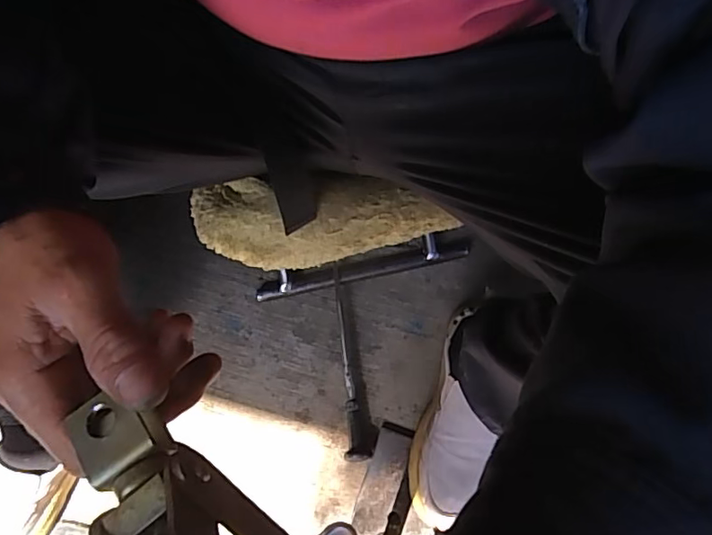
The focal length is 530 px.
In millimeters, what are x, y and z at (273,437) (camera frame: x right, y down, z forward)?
(-101, 208, 649)

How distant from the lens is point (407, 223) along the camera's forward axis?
49.0 cm

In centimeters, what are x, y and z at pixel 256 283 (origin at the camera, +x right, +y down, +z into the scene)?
(-13.2, 2.2, 70.3)

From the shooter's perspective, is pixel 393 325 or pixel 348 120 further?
pixel 393 325

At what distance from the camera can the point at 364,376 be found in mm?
668

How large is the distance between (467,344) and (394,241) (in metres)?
0.146

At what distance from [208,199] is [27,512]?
15.35 inches

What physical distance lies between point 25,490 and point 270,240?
39.4cm

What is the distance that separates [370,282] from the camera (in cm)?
70.5

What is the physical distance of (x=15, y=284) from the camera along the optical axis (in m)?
0.222

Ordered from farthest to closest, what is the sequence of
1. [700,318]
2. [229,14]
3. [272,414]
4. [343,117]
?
[272,414], [343,117], [229,14], [700,318]

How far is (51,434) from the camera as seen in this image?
22.4cm

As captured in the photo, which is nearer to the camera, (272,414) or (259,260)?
(259,260)

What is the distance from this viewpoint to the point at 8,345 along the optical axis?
21.9 cm

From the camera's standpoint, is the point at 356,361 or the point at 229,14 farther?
the point at 356,361

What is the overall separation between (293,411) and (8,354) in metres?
0.464

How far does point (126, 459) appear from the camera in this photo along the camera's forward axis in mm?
209

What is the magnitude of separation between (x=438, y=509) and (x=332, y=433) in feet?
0.500

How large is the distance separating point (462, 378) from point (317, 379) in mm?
190

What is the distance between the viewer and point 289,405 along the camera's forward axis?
2.163ft

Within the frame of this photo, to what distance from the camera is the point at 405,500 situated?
0.603 m

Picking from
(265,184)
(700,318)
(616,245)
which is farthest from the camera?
(265,184)

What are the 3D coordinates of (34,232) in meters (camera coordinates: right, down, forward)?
(-0.136, -0.015, 0.226)
